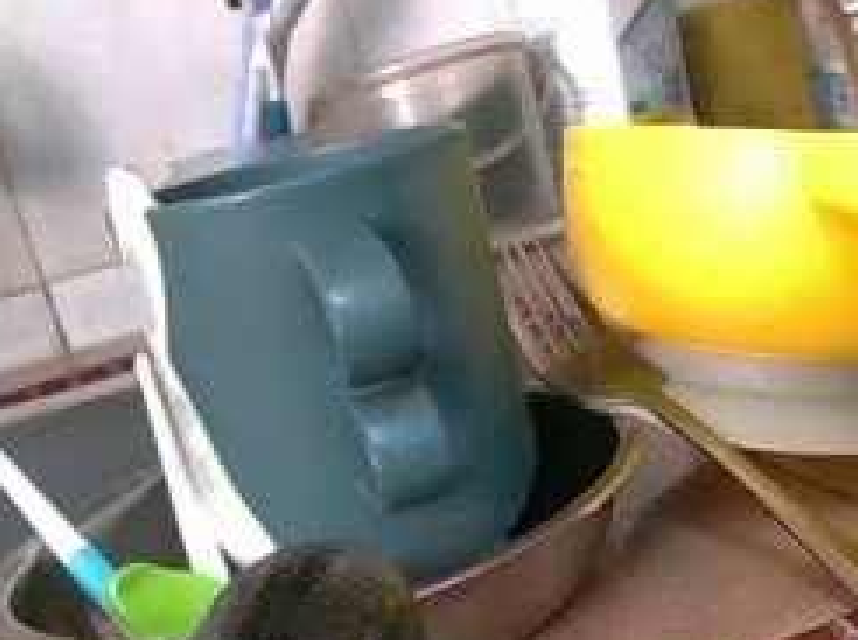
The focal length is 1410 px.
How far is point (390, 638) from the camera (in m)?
0.095
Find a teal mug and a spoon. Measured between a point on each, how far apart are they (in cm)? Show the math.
Teal mug: pixel (344, 354), depth ≈ 25.5 cm
Spoon: pixel (155, 606), depth ≈ 29.9 cm
Gap across the image ≈ 6.7 cm
Depth gap = 29.9 - 25.5 = 4.4 cm
Straight-line distance = √(gap across the image² + depth gap²) = √(6.7² + 4.4²) = 8.0 cm
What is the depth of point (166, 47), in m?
0.709
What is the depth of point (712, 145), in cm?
28.3
